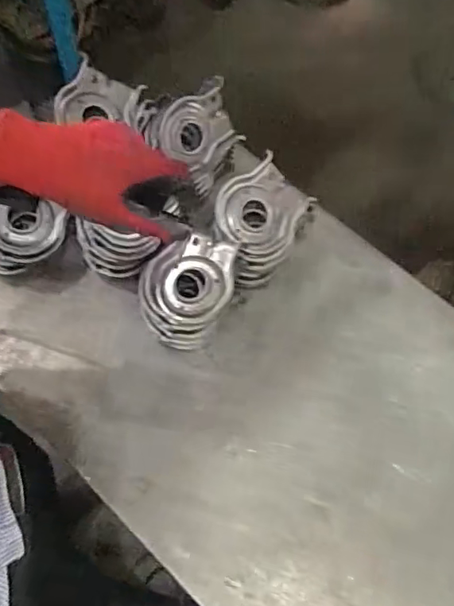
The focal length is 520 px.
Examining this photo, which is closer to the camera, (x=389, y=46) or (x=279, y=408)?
(x=279, y=408)

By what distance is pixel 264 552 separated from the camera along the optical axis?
591 millimetres

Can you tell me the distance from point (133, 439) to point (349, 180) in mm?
1569

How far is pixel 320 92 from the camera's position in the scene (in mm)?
2050

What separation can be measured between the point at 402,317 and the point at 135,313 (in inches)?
14.36

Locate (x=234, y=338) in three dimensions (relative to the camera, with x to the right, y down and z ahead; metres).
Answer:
(0.010, 0.047, 0.698)

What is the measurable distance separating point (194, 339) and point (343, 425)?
21.7 centimetres

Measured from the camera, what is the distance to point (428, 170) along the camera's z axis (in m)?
1.786

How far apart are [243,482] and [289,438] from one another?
78 millimetres

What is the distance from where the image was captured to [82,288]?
28.15 inches

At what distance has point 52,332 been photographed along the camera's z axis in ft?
2.256

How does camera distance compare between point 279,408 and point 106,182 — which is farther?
point 279,408

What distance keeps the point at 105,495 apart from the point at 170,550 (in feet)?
0.317

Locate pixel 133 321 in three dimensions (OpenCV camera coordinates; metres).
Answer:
(-0.126, 0.025, 0.699)

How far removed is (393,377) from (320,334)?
0.109 meters

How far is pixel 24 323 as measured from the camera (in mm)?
693

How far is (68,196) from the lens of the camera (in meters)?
0.404

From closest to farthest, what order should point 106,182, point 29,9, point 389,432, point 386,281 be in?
point 106,182, point 389,432, point 386,281, point 29,9

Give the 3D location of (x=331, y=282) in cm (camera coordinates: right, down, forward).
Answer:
(14.7, -2.9, 73.8)

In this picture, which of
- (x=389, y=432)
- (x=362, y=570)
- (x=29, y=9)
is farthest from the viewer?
(x=29, y=9)

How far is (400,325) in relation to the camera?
0.712 m

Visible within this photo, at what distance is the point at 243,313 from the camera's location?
0.711 meters
